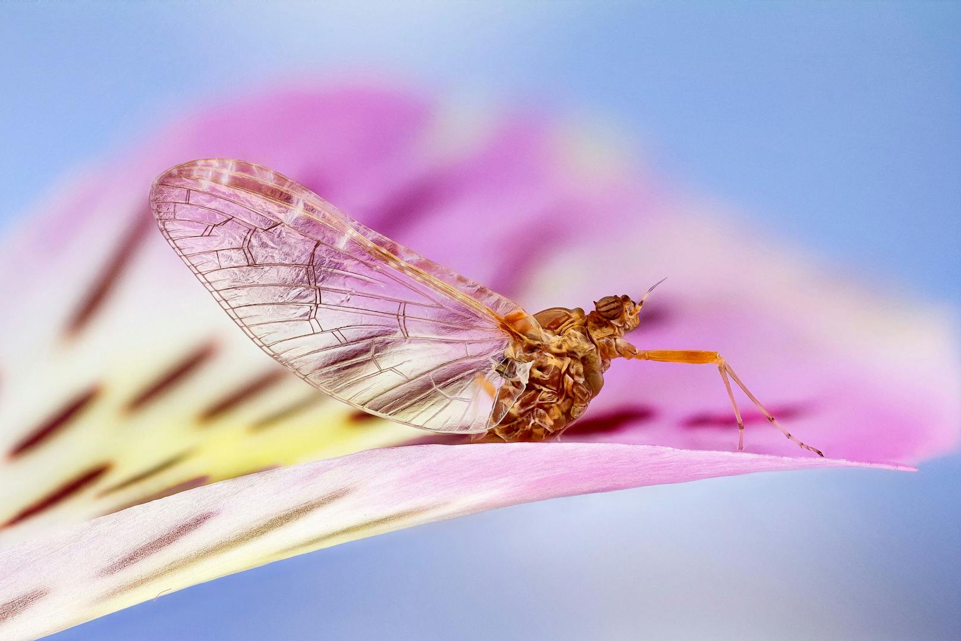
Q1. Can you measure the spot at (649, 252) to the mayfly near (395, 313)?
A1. 0.3 in

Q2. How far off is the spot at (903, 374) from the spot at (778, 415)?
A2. 0.1 in

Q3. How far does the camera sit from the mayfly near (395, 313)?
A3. 1.0 in

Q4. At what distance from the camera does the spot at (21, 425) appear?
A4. 1.0 in

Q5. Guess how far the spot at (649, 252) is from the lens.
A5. 1.2 in

